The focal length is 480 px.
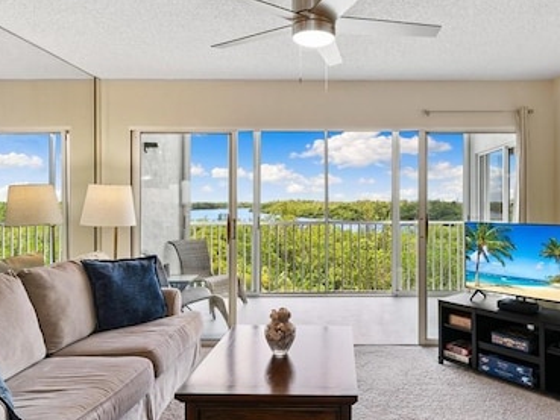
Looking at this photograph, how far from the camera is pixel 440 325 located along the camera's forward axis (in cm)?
366

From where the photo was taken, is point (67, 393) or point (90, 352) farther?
point (90, 352)

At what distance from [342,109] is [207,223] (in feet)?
5.25

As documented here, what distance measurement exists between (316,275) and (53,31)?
13.9 feet

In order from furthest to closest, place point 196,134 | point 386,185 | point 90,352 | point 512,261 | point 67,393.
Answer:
point 386,185
point 196,134
point 512,261
point 90,352
point 67,393

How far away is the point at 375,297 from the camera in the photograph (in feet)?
20.3

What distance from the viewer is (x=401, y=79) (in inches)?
160

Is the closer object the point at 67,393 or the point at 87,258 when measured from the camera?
the point at 67,393

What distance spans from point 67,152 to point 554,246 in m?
3.88

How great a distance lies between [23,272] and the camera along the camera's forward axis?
9.79 ft

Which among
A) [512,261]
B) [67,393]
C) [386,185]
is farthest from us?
[386,185]

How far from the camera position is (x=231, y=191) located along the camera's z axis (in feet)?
14.3

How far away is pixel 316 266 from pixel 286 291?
533 millimetres

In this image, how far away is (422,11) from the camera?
2599 mm

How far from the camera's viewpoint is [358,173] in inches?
243

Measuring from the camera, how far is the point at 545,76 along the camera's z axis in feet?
12.6

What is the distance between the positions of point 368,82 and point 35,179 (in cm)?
280

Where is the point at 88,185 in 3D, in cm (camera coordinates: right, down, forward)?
(-160, -20, 423)

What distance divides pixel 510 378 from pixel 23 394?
2883mm

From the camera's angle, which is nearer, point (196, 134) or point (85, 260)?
point (85, 260)

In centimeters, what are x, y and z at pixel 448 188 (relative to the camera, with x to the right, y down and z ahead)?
(167, -21, 454)

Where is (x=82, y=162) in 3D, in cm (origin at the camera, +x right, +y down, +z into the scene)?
(-167, -40, 430)

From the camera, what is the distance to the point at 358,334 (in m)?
4.62
